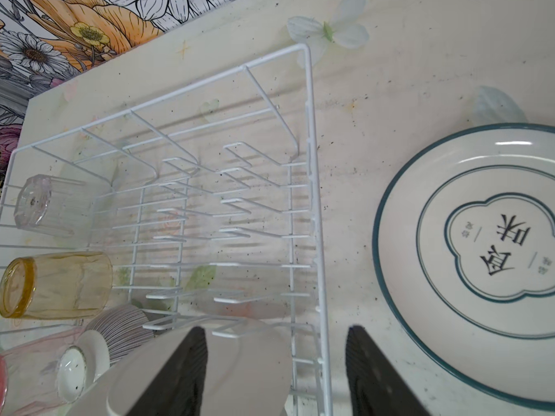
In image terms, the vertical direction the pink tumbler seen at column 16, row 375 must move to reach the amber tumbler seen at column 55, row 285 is up.
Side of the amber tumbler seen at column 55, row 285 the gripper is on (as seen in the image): right
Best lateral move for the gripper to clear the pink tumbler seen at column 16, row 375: right.
